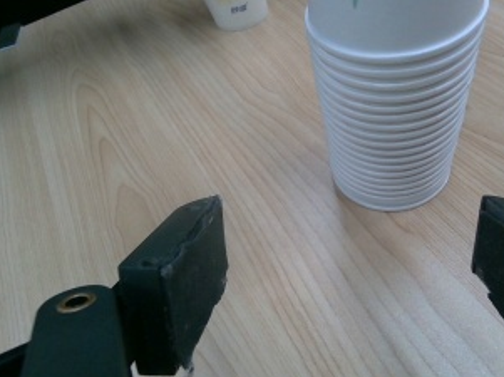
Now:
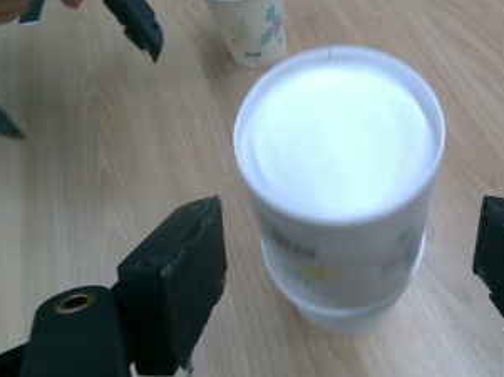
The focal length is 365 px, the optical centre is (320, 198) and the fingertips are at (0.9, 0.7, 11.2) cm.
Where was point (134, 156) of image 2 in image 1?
[133, 119]
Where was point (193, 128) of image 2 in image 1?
[193, 86]
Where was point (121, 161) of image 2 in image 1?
[119, 127]
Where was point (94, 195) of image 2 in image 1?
[94, 161]
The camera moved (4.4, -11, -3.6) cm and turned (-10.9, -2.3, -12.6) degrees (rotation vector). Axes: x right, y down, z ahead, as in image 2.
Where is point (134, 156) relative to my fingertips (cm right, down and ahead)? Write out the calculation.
Same point in image 1: (133, 119)
Lens distortion: small
Without the rotation = (133, 119) rotated by (10.9, 2.3, 12.6) degrees = (169, 4)
Disparity in y = 4 − 156 = -152 px
Pixels from centre = 4 − 198 = -194 px
Depth = (focal length × move down − pixels from centre × move ahead) ÷ disparity = (365 × (-11) − (-194) × (-3.6)) ÷ (-152) = (-4015 − 698.4) ÷ (-152) = -4713.4 ÷ (-152) = 31.0 cm
Right of the camera ≈ -15.9 cm
Down from the camera ≈ -3.6 cm
Offset = (right, down, depth) − fingertips = (-15.9, -3.6, 31.0) − (0.9, 0.7, 11.2) = (-16.8, -4.3, 19.8) cm
Between the fingers? no
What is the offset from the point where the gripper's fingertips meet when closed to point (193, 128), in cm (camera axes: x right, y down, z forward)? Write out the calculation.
Same point in image 1: (193, 86)
Lens distortion: small
Without the rotation = (193, 86) rotated by (10.9, 2.3, 12.6) degrees = (236, -20)
Disparity in y = -20 − 128 = -148 px
Pixels from centre = -20 − 198 = -218 px
Depth = (focal length × move down − pixels from centre × move ahead) ÷ disparity = (365 × (-11) − (-218) × (-3.6)) ÷ (-148) = (-4015 − 784.8) ÷ (-148) = -4799.8 ÷ (-148) = 32.4 cm
Right of the camera ≈ -11.4 cm
Down from the camera ≈ -6.3 cm
Offset = (right, down, depth) − fingertips = (-11.4, -6.3, 32.4) − (0.9, 0.7, 11.2) = (-12.3, -7.0, 21.2) cm
Between the fingers? no
